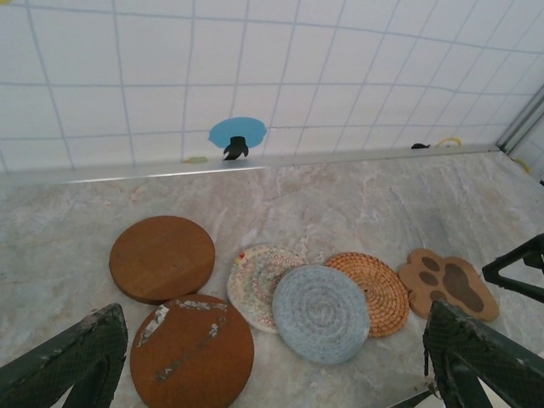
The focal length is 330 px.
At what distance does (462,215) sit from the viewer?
0.525 m

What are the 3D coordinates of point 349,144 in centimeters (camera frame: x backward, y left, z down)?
(-61.1, -14.4, -11.1)

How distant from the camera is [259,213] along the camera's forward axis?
17.47 inches

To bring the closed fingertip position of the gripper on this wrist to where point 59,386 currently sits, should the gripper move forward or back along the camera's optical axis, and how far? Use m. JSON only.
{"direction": "back", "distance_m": 0.028}

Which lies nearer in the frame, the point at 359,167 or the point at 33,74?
the point at 33,74

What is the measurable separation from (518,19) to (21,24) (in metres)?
0.679

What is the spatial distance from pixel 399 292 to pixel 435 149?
1.369ft

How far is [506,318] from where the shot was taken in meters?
0.404

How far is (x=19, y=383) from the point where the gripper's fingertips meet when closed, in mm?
59

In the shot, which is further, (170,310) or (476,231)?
(476,231)

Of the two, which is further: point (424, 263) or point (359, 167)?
point (359, 167)

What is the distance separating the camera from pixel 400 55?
0.502 meters

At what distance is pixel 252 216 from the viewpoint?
1.440 ft

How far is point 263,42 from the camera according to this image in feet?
1.376

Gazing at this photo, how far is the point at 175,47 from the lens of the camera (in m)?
0.390

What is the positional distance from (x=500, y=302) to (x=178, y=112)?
0.488 metres

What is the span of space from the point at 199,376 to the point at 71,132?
338mm

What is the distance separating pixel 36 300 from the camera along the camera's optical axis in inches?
12.27

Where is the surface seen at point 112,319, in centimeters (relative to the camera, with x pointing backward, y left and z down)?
(-8.8, 4.2, 3.0)

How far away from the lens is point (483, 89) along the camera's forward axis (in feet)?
2.030

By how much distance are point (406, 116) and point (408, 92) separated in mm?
52

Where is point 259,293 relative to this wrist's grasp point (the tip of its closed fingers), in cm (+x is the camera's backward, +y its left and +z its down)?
(-26.0, 1.3, 6.1)

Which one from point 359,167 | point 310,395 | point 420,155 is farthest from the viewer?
point 420,155

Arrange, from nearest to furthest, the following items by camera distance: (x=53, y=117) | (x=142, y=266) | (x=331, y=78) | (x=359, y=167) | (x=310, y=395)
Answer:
(x=310, y=395), (x=142, y=266), (x=53, y=117), (x=331, y=78), (x=359, y=167)

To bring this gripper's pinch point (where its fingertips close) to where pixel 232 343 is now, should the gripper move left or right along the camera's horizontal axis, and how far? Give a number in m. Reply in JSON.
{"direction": "left", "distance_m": 0.037}

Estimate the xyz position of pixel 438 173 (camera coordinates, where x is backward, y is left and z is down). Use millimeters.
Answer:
(-594, -300, -57)

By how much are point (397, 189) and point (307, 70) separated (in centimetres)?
23.6
